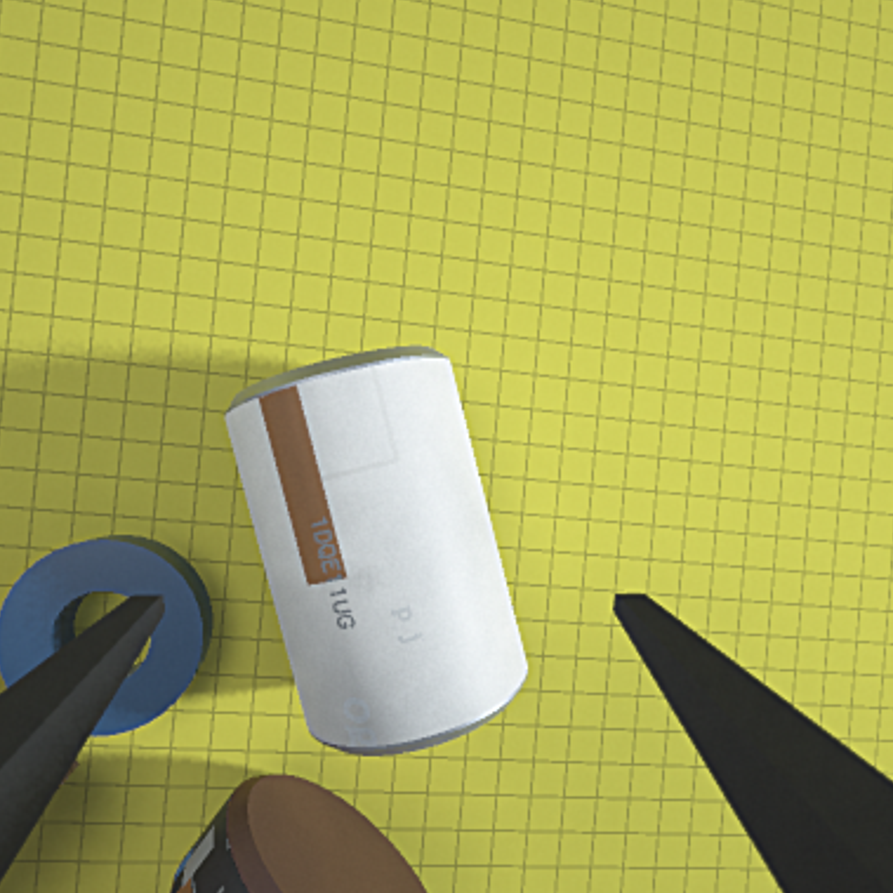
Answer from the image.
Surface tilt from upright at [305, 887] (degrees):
0 degrees
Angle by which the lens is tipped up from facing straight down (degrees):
12 degrees
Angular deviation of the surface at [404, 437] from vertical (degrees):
71 degrees
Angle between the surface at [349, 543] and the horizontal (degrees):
15 degrees
